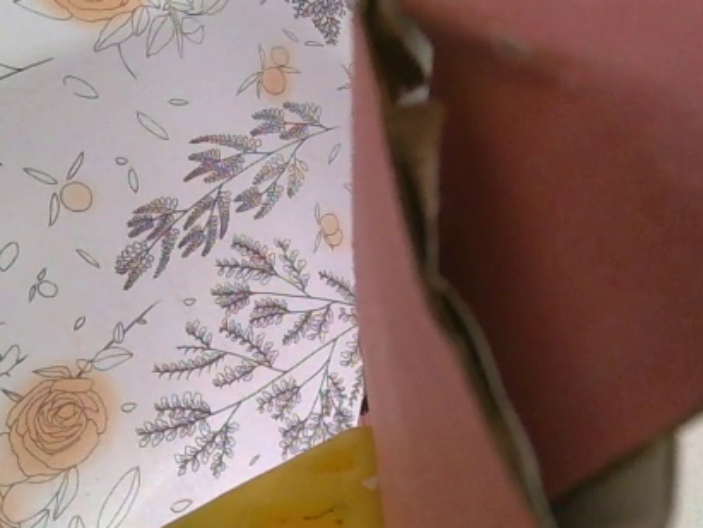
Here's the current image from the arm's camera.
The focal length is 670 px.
Prompt: How far from the camera would you say point (47, 29) is?
(A) 4 in
(B) 8 in
(C) 1 in
(D) 2 in
Response: (B)

Prompt: How far from the camera would you say point (48, 122) is?
(A) 15 in
(B) 8 in
Response: (B)

Prompt: How far from the camera would you say point (332, 19) is?
(A) 17 in
(B) 26 in
(C) 7 in
(D) 11 in
Response: (D)

Prompt: How far from the camera would you say point (177, 504) is?
(A) 5 in
(B) 9 in
Response: (B)

Prompt: How far from the camera would you say point (274, 190) is?
(A) 10 in
(B) 19 in
Response: (A)

Prompt: How far from the camera would you say point (41, 16) is?
(A) 17 in
(B) 8 in
(C) 36 in
Response: (B)

Prompt: How much distance separates the camera from point (271, 252)?
(A) 15 in
(B) 36 in
(C) 10 in
(D) 23 in
Response: (C)

